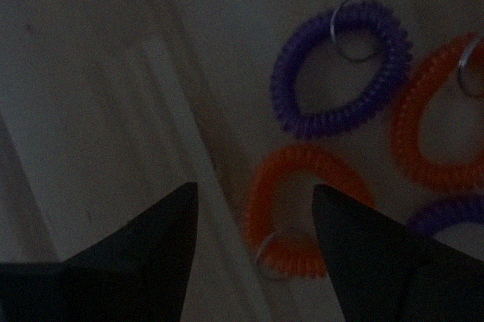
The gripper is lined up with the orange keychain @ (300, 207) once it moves 0.7 inches right and 0.6 inches down.
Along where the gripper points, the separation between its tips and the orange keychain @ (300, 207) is 0.8 inches.
